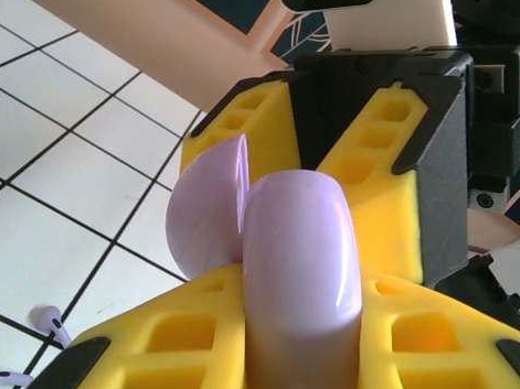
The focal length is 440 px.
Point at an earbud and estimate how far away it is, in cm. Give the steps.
Pixel: (49, 322)
Opposite edges: (40, 313), (67, 333)
Size in pixels = √((67 - 40)² + (333 - 313)²) = 34 px
Actual size ≈ 2.4 cm
Depth = focal length × actual size / size in pixels = 440 × 2.4 / 34 = 31.1 cm
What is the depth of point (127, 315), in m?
0.07
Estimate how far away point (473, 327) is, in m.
0.07
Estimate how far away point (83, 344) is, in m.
0.06
